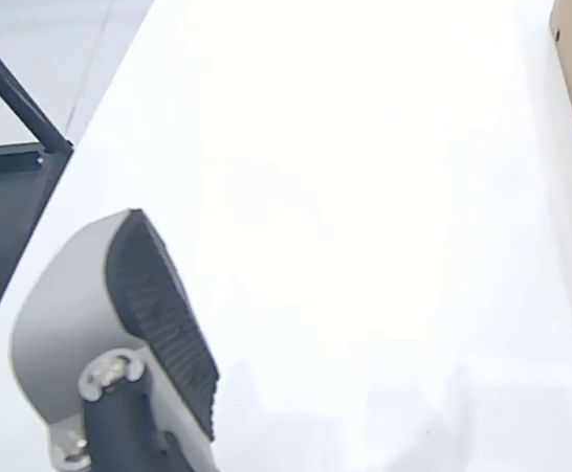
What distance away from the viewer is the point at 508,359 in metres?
0.256

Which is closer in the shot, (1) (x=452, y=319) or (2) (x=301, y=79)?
(1) (x=452, y=319)

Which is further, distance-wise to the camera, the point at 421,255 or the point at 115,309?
the point at 421,255

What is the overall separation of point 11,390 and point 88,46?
1.338 metres

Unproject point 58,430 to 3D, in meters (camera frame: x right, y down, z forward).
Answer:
(-0.037, 0.032, 0.090)

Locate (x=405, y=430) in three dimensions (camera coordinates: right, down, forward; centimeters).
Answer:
(6.0, 10.0, 24.9)

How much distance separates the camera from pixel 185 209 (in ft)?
1.143

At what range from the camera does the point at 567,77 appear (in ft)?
1.116

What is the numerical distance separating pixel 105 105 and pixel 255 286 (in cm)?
20.4

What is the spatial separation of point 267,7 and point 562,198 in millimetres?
301

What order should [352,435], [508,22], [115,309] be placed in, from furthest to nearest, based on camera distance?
[508,22] → [352,435] → [115,309]

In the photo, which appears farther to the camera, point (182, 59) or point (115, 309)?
point (182, 59)

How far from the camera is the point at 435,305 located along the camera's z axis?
28.0 centimetres

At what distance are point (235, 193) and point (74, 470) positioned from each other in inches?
10.70

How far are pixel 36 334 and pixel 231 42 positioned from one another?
38.2 cm

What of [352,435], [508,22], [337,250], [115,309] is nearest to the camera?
[115,309]

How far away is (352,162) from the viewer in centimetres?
34.4

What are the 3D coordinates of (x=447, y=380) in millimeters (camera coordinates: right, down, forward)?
(86, 78, 258)

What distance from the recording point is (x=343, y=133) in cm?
35.9

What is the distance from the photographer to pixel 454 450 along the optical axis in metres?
0.239

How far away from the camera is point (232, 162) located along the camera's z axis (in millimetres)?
362

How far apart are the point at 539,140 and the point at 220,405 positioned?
0.872 ft

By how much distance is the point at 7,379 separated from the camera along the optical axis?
0.309 metres
